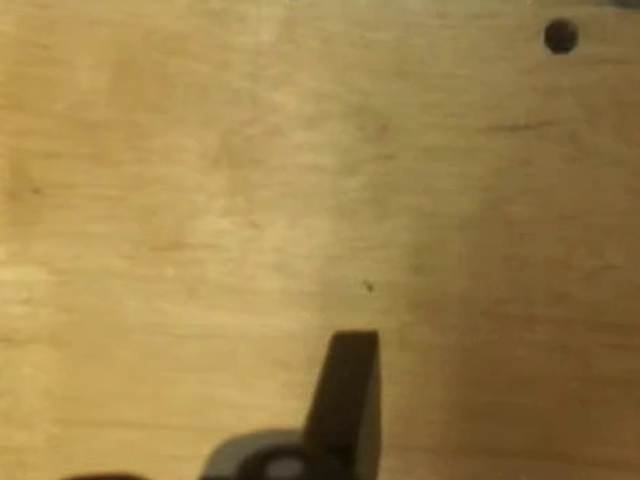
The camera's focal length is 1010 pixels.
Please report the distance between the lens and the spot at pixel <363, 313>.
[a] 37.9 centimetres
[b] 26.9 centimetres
[b] 26.9 centimetres
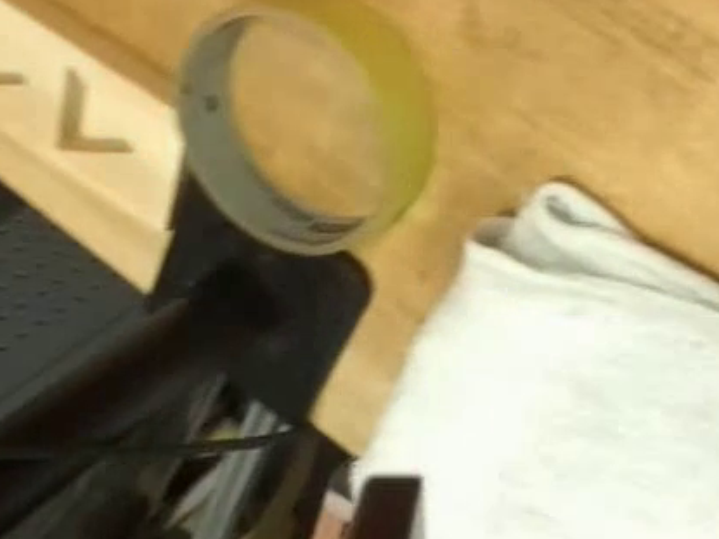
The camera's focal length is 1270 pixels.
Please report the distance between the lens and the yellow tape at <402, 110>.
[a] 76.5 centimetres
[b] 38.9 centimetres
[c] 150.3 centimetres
[b] 38.9 centimetres
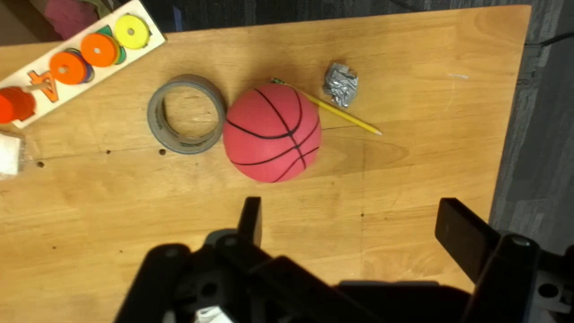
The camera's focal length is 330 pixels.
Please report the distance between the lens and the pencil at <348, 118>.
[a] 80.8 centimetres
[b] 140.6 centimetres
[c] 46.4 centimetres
[c] 46.4 centimetres
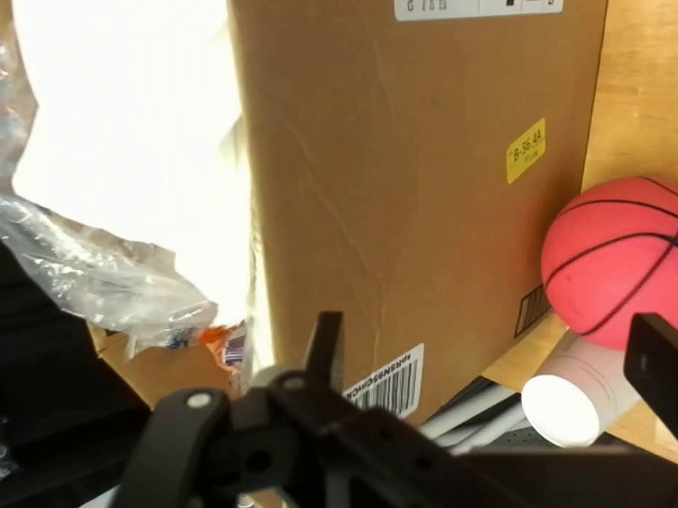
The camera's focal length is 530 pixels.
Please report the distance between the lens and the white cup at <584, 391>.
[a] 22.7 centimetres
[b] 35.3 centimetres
[b] 35.3 centimetres
